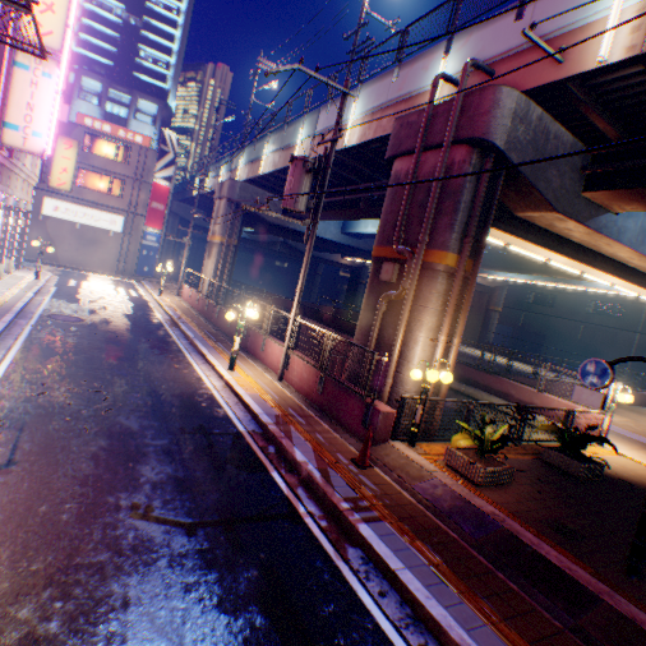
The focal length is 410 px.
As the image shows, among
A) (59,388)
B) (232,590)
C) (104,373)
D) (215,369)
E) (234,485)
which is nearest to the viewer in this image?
(232,590)

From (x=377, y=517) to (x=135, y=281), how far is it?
114 feet

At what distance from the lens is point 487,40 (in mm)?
11321

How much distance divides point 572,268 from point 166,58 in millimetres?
65571

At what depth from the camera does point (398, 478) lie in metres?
8.55

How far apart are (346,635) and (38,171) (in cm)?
2853

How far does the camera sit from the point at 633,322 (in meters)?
43.6

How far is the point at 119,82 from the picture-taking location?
56728 mm

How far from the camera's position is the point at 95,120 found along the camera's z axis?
33.5 meters

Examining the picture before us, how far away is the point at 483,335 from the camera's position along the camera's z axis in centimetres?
4598

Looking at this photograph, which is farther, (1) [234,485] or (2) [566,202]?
(2) [566,202]

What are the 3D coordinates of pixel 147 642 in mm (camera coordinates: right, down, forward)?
(-1737, 3144, 4062)

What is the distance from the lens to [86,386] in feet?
32.7

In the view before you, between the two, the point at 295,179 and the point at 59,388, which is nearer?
the point at 59,388

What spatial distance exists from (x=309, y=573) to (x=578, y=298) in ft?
173

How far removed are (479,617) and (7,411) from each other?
342 inches

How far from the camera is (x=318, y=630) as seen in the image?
473cm

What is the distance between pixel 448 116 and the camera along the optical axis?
11.0 meters

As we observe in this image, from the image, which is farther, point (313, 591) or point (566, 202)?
point (566, 202)

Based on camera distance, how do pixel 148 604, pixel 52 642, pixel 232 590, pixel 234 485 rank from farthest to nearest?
pixel 234 485 > pixel 232 590 > pixel 148 604 > pixel 52 642

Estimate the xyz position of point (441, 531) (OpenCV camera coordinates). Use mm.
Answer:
(1965, 3490, 7026)

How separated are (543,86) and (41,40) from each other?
443 inches

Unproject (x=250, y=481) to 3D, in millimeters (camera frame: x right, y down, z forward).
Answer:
(-1328, 2884, 7485)
